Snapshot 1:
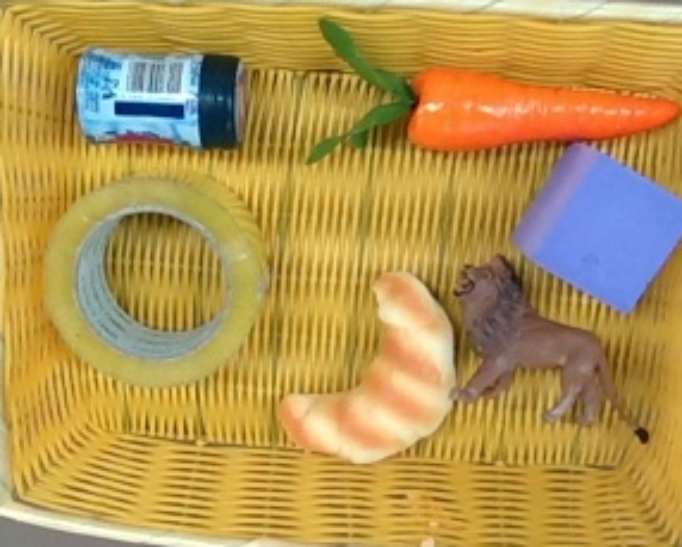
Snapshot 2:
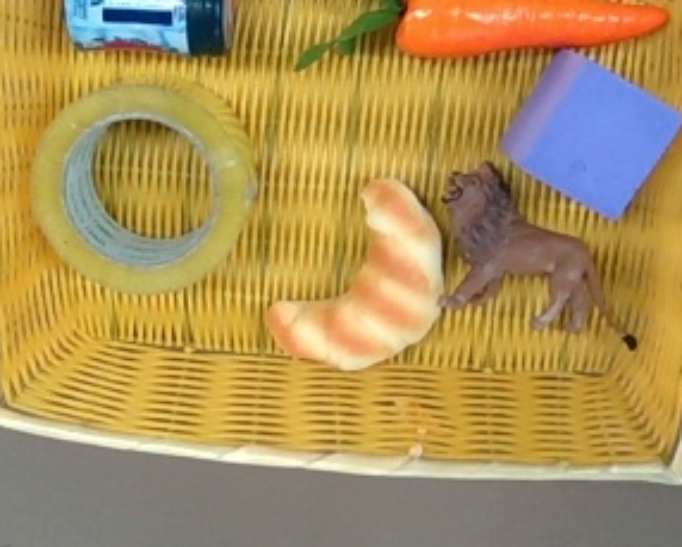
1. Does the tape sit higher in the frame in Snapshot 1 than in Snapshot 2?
no
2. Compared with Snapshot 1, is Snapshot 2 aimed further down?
yes
